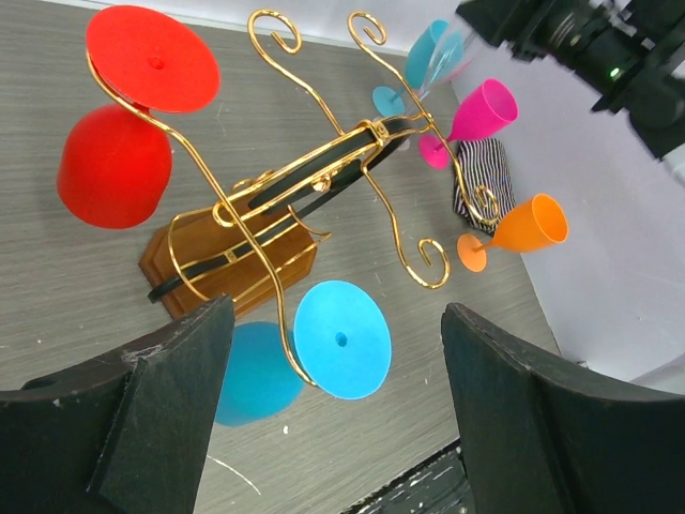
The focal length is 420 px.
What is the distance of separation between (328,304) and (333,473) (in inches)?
13.38

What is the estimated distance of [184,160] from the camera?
21.32 inches

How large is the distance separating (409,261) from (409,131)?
0.351 m

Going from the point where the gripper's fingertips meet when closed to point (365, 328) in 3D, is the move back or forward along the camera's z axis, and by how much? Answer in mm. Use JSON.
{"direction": "forward", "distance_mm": 128}

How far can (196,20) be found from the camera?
2.048 ft

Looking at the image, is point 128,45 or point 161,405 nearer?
point 161,405

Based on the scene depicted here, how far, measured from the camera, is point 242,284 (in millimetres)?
514

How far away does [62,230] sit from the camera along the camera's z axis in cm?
44.4

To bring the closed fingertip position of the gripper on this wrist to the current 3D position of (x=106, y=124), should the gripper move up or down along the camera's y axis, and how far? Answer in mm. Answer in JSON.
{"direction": "up", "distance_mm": 111}

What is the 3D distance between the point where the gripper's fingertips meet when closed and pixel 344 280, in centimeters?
46.1

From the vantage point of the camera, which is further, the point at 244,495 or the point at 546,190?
the point at 546,190

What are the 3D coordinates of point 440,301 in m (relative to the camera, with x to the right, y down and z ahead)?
(0.162, 0.070, 0.696)

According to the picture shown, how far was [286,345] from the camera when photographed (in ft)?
0.801

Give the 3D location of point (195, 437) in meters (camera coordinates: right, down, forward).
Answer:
(-0.039, 0.048, 0.111)

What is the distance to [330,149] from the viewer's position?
0.959 ft

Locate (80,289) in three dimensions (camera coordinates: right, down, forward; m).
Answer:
(-0.275, 0.032, 0.436)

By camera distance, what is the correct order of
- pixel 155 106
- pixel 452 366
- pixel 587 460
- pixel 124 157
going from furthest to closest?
pixel 124 157 > pixel 155 106 > pixel 452 366 > pixel 587 460

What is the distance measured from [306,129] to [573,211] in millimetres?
542

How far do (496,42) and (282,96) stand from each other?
0.332 meters

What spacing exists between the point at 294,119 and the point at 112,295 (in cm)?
37.5

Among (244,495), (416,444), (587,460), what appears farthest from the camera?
(416,444)

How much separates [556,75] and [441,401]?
2.117 ft

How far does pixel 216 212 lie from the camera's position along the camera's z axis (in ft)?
0.821

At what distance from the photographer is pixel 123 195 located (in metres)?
0.320

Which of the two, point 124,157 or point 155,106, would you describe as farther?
point 124,157

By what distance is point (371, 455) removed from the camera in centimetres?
54.6

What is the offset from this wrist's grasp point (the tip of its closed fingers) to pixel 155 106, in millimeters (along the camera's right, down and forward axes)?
(-104, -104, 87)
